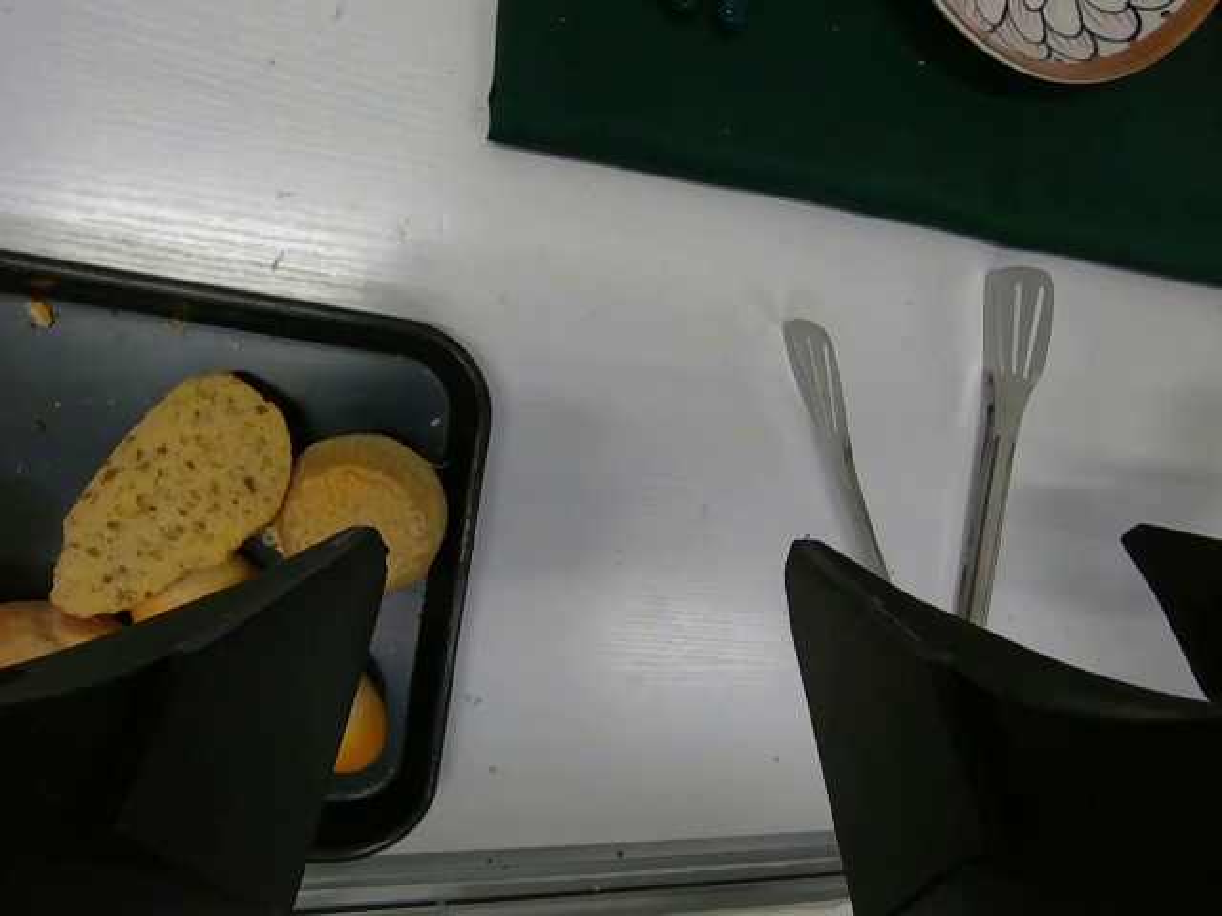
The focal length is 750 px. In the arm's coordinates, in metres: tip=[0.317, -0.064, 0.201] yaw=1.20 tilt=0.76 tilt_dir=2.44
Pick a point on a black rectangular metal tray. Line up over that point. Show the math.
Black rectangular metal tray: pixel (128, 334)
Where the gripper would land: (481, 437)
Error right in the picture ≈ -0.130 m
Error up in the picture ≈ 0.041 m
Picture right, in the arm's axes = (cos(yaw), sin(yaw)) = (cos(1.20), sin(1.20)) = (0.362, 0.932)
Picture up, in the arm's axes = (-sin(yaw), cos(yaw)) = (-0.932, 0.362)
Move = error right * picture right + error up * picture up = -0.130 * (0.362, 0.932) + 0.041 * (-0.932, 0.362) = (-0.085, -0.106) m
New position = tip + move = (0.317, -0.064) + (-0.085, -0.106) = (0.232, -0.170) m
Distance to move = sqrt((-0.085)^2 + (-0.106)^2) = 0.136 m
Lined up to begin with (within 0.02 m)? 0.136 >= 0.02, so no
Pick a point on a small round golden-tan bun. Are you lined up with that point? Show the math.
Small round golden-tan bun: pixel (197, 582)
Where the gripper would land: (481, 437)
Error right in the picture ≈ -0.107 m
Error up in the picture ≈ -0.050 m
Picture right, in the arm's axes = (cos(yaw), sin(yaw)) = (cos(1.20), sin(1.20)) = (0.362, 0.932)
Picture up, in the arm's axes = (-sin(yaw), cos(yaw)) = (-0.932, 0.362)
Move = error right * picture right + error up * picture up = -0.107 * (0.362, 0.932) + (-0.050) * (-0.932, 0.362) = (0.008, -0.118) m
New position = tip + move = (0.317, -0.064) + (0.008, -0.118) = (0.325, -0.182) m
Distance to move = sqrt(0.008^2 + (-0.118)^2) = 0.118 m
Lined up (within 0.02 m)? 0.118 >= 0.02, so no
